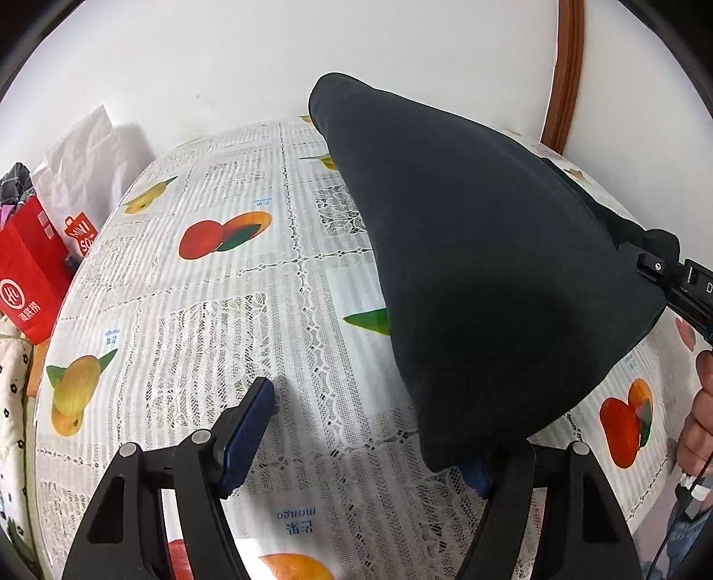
fruit-print tablecloth (x, y): (222, 312)
point (204, 304) camera distance: 6.1 inches
